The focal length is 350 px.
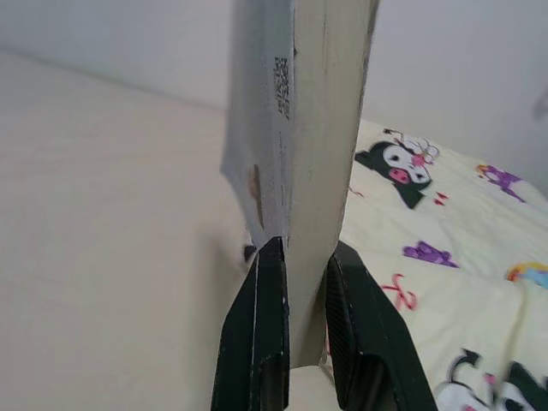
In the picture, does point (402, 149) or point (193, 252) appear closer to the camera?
point (193, 252)

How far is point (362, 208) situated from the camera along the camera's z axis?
651 millimetres

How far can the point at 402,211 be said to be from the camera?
0.68 meters

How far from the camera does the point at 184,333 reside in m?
0.44

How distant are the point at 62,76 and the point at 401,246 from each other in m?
0.90

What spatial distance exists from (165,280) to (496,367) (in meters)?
0.41

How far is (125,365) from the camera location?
1.300 ft

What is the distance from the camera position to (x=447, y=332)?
0.40 m

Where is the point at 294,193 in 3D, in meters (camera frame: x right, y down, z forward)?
(0.004, -0.002, 0.079)

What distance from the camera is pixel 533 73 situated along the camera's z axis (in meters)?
0.83

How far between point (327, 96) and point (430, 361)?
39.2 cm

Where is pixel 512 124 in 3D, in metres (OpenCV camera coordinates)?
(0.595, -0.193, 0.879)

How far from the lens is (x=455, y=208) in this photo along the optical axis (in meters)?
0.73

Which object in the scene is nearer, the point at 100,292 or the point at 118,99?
the point at 100,292

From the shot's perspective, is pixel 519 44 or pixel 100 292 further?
pixel 519 44

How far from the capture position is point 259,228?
15.0 cm

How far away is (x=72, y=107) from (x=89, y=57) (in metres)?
0.21
